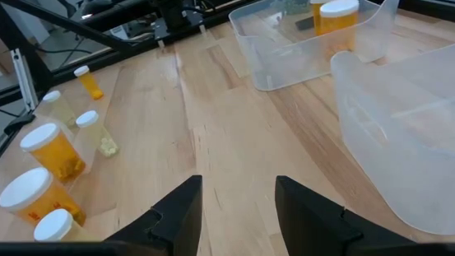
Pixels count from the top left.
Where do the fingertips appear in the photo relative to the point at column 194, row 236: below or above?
Above

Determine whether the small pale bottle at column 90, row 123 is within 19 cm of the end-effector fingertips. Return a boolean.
False

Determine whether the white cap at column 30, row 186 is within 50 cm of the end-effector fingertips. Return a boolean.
True

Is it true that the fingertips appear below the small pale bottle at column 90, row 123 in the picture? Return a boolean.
True

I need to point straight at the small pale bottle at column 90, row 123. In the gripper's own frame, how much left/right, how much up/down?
Left by 16.4 cm, down by 3.8 cm

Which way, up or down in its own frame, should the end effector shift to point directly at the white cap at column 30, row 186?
Down

